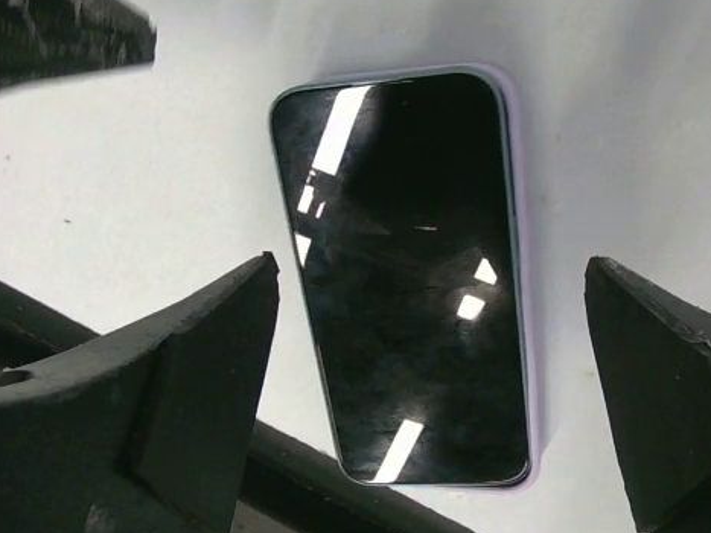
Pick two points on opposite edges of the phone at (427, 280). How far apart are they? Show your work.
True size ≈ 7.1 cm
Edge pixels: (303, 291), (520, 272)
Size in the image = √((520 − 303)² + (291 − 272)²) = 218 px
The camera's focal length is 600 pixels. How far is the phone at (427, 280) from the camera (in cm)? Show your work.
Distance from the camera = focal length × true size / size in the image = 600 × 7.1 / 218 = 19.5 cm
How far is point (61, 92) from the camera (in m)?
0.223
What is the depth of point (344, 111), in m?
0.177
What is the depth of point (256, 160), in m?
0.212
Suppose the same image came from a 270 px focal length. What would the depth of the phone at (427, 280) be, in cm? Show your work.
Distance from the camera = focal length × true size / size in the image = 270 × 7.1 / 218 = 8.8 cm
